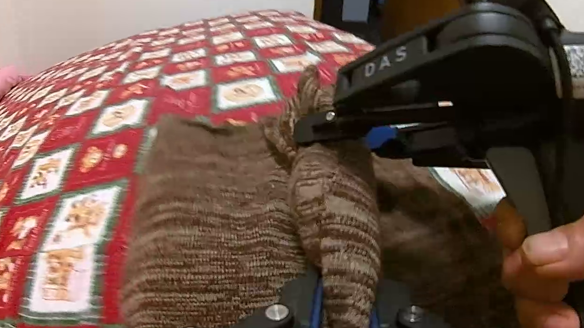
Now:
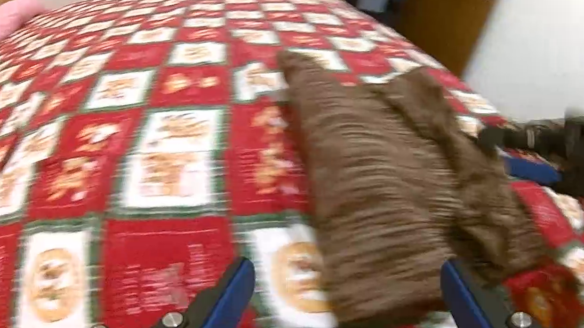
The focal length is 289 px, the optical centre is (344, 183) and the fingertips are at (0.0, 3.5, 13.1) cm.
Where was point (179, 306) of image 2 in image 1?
out of view
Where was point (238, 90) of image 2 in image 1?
[141, 158]
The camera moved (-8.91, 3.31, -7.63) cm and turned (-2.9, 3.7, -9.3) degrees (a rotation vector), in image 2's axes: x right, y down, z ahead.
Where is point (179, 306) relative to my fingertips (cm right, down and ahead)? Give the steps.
Same point in image 1: out of view, so can't triangulate
Depth: about 12.8 cm
Right of the camera: about -9.0 cm
Down from the camera: about 6.7 cm
Offset = (right, down, depth) - fingertips = (-9.0, 6.7, 12.8) - (0.0, 3.5, 13.1) = (-9.0, 3.2, -0.3) cm
Between the fingers? no
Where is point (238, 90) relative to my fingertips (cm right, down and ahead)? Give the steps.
Same point in image 1: (141, 158)
Lens distortion: too large to triangulate
Depth: about 29.5 cm
Right of the camera: about -11.9 cm
Down from the camera: about -10.4 cm
Offset = (right, down, depth) - fingertips = (-11.9, -10.4, 29.5) - (0.0, 3.5, 13.1) = (-11.9, -13.9, 16.4) cm
Between the fingers? no
